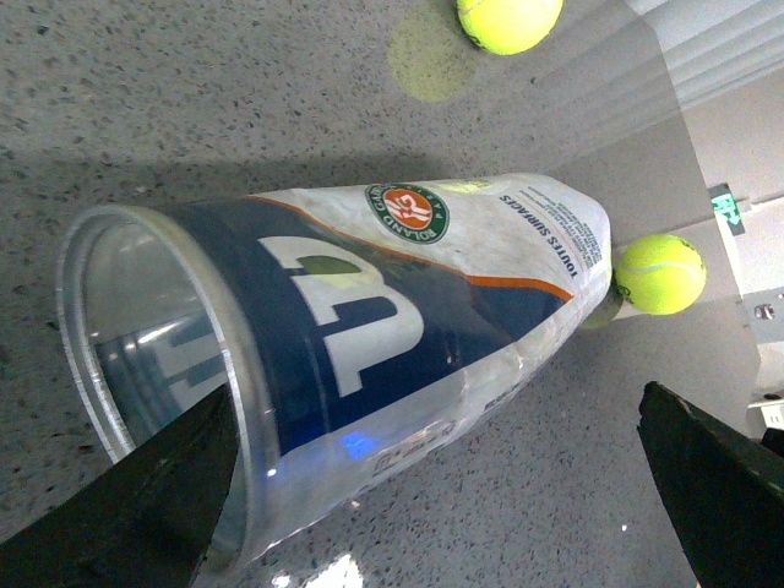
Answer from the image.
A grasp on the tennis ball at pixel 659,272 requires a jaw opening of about seven centimetres.
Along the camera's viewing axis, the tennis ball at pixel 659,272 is thirty-eight centimetres out.
